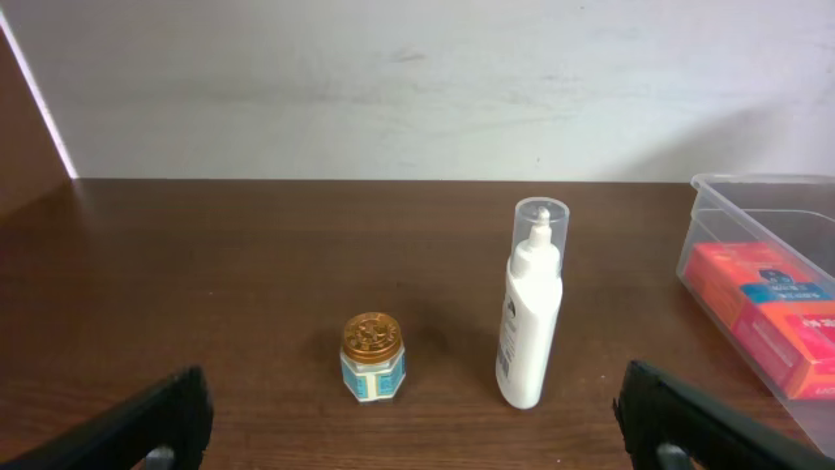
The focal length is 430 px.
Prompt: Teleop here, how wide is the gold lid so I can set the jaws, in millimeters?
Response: 38 mm

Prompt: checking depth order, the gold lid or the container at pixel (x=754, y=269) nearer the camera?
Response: the gold lid

